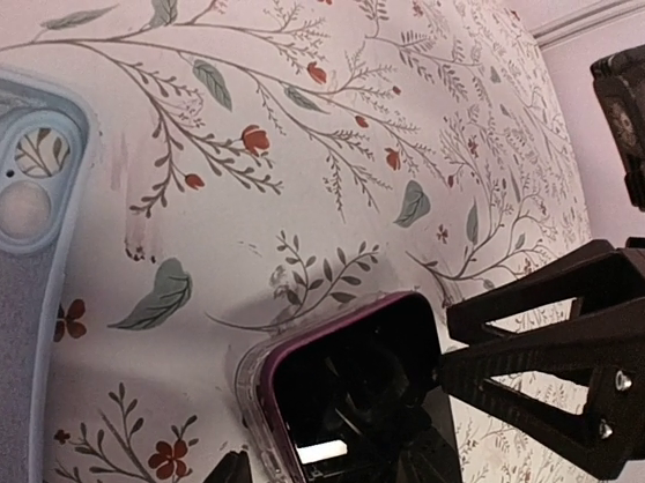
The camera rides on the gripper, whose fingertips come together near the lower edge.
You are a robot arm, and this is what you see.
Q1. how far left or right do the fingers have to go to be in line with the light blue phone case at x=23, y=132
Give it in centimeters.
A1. 8cm left to line up with the light blue phone case at x=23, y=132.

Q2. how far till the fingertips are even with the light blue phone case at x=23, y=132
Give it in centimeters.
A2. About 3cm along the axis.

